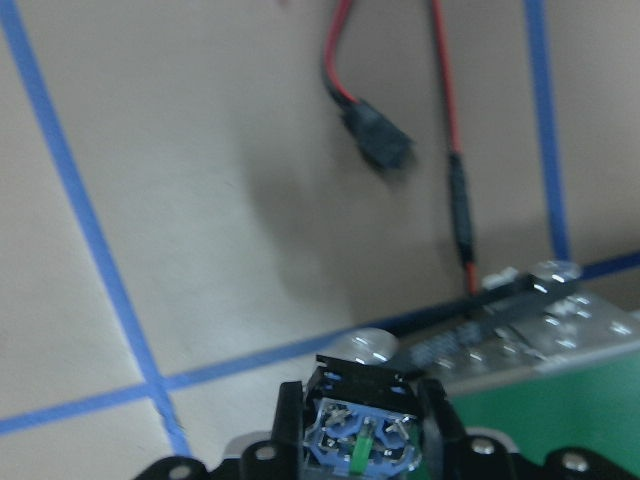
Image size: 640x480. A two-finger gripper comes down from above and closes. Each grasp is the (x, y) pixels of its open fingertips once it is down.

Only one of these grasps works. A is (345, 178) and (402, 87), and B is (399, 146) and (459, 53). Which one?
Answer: A

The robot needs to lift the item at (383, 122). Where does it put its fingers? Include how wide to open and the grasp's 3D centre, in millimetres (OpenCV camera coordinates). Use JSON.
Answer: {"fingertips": [[345, 166], [399, 100]], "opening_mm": 42, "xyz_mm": [25, -55, 234]}

